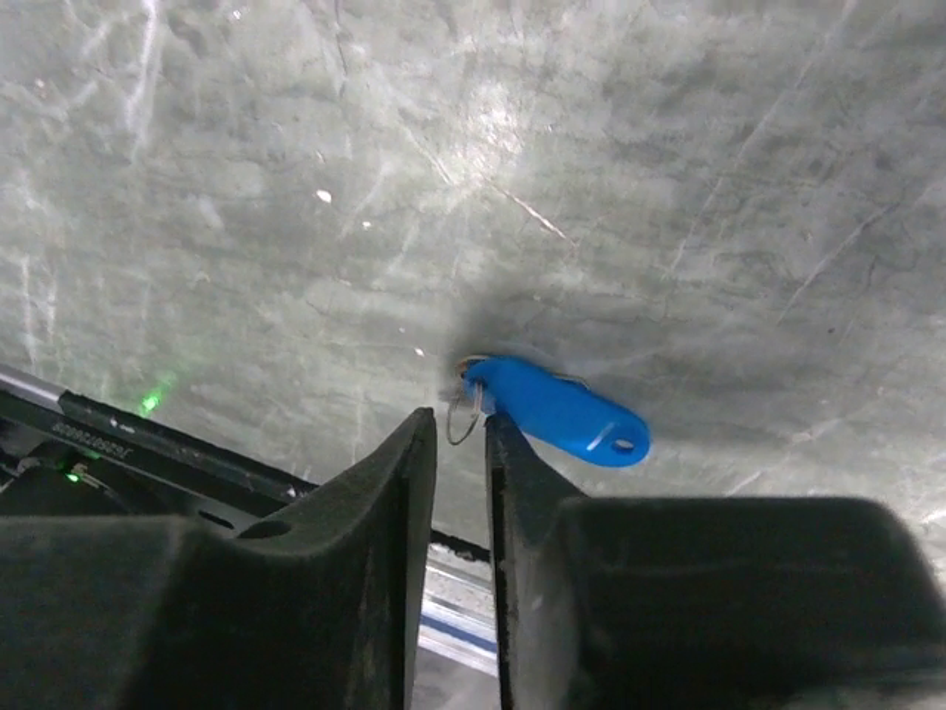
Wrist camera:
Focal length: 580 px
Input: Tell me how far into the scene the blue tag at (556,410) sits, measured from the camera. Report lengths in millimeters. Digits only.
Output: 141
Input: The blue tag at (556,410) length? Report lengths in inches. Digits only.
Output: 1.9
